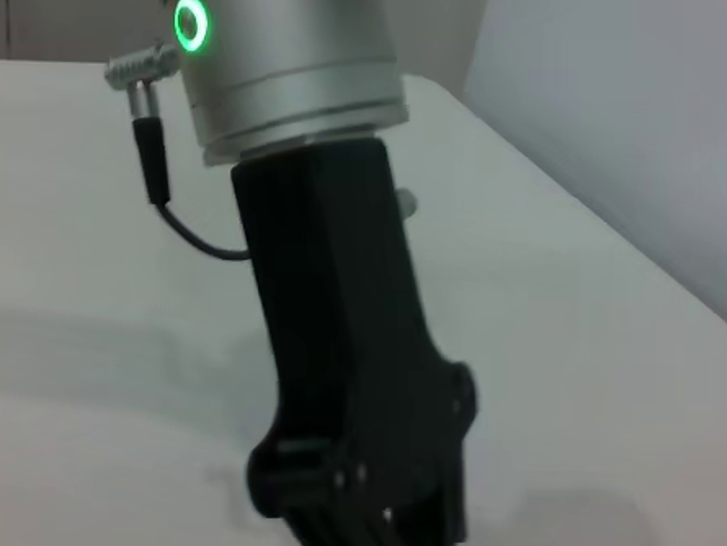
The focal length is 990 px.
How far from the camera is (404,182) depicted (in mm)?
648

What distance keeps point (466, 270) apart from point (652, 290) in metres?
0.116

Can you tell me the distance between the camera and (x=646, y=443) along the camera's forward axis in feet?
1.506

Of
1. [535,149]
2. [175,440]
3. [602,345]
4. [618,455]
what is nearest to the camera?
[175,440]

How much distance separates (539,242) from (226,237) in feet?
0.655

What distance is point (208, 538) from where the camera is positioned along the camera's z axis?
0.351 m

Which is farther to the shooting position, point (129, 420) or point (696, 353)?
point (696, 353)

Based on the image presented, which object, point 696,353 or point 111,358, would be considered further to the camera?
point 696,353

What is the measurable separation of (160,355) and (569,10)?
0.444 meters

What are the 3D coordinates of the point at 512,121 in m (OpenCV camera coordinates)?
(0.119, -0.122, 0.803)

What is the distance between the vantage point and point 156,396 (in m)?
0.411

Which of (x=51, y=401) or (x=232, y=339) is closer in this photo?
(x=51, y=401)

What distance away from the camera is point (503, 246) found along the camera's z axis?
0.600 meters

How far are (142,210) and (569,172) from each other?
33.9 cm

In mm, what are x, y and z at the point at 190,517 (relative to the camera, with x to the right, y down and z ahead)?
(-63, 89, 357)

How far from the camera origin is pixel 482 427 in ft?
1.450

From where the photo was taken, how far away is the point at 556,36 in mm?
748

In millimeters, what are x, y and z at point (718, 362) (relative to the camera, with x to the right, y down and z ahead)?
(188, 47, 537)

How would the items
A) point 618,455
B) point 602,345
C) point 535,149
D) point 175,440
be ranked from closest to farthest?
1. point 175,440
2. point 618,455
3. point 602,345
4. point 535,149

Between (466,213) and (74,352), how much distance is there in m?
0.287

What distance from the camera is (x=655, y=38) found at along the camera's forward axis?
656 mm

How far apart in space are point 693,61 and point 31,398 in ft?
1.473

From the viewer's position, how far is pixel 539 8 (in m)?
0.763
